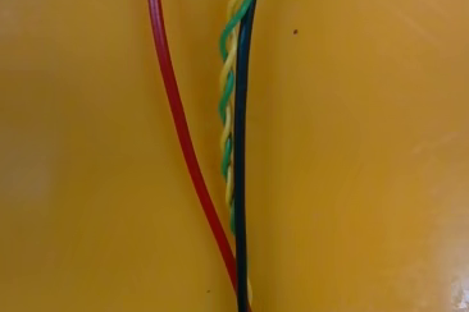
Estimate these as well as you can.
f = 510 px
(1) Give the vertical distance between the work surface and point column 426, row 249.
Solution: Its height is 0.0cm.
